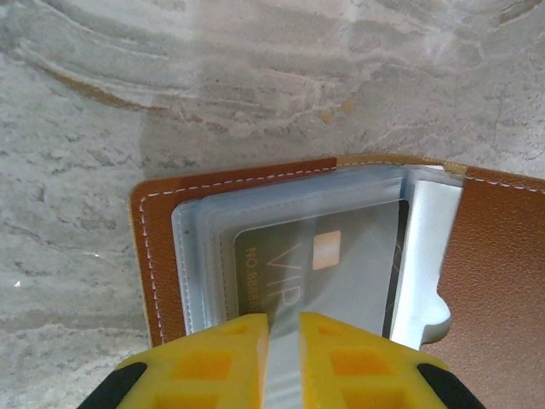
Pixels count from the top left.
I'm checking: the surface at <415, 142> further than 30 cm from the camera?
Nope
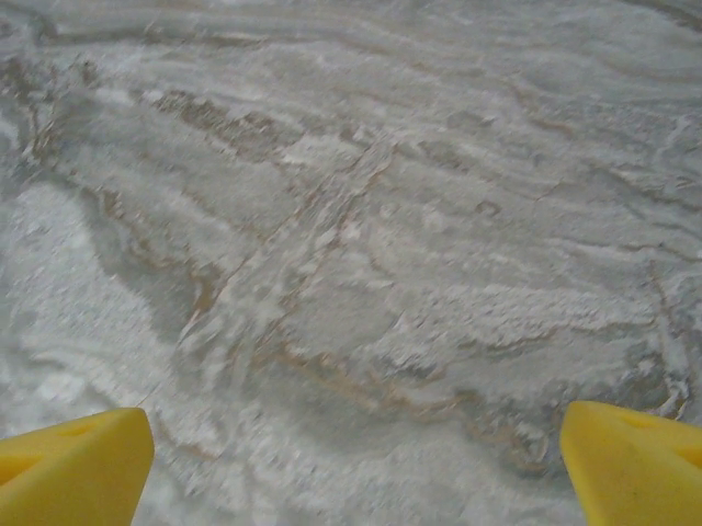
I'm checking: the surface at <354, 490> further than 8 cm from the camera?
Yep
